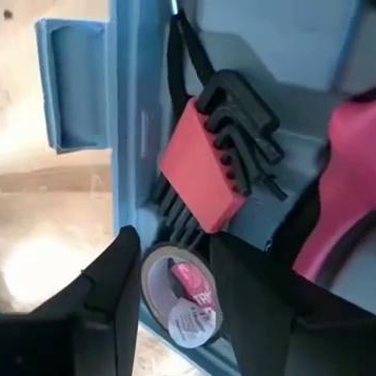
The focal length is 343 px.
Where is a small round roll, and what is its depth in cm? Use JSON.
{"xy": [176, 293], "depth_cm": 13.5}
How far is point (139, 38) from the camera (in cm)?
10.4
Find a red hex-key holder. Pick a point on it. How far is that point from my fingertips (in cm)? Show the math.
Where the fingertips would meet: pixel (186, 248), depth ~ 10.9 cm
Red hex-key holder: pixel (213, 158), depth ~ 10.0 cm
Forward = object depth - fingertip depth = 10.0 - 10.9 = -0.9 cm
Right of the fingertips ~ 0.7 cm
Down from the fingertips ~ -2.8 cm
Straight-line distance = sqrt(forward**2 + right**2 + down**2) = sqrt((-0.9)**2 + 0.7**2 + (-2.8)**2) = 3.0 cm
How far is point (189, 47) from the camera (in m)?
0.10
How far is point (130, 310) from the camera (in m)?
0.07
